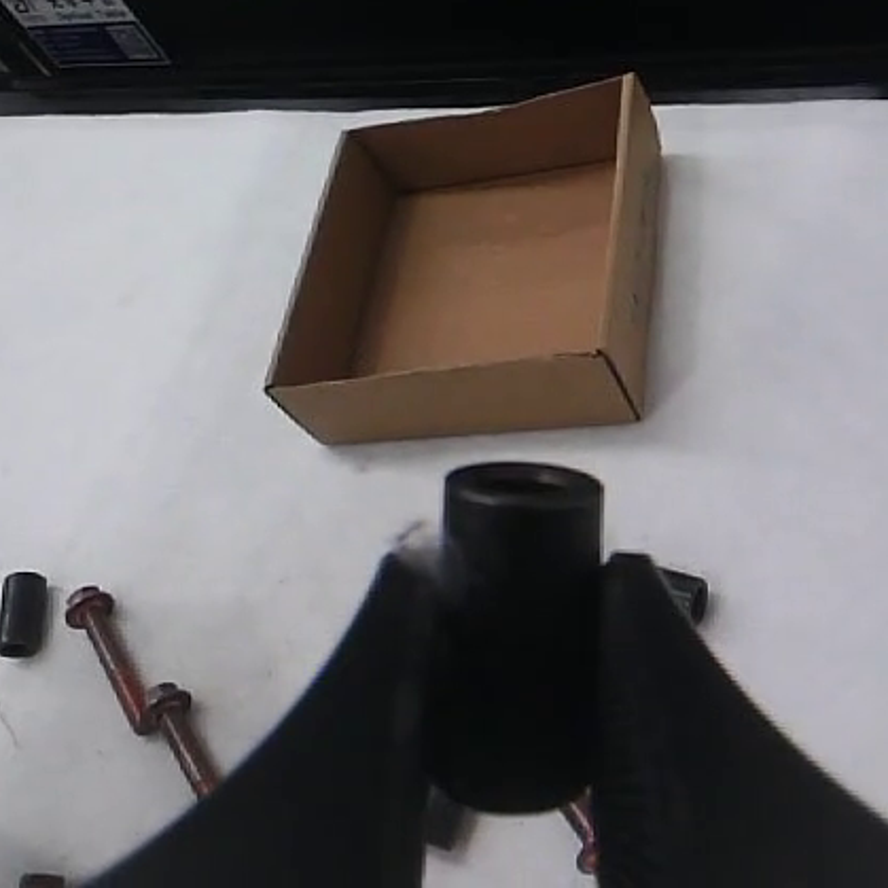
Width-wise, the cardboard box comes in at 15.9 cm.
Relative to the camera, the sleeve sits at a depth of 10.5 cm.
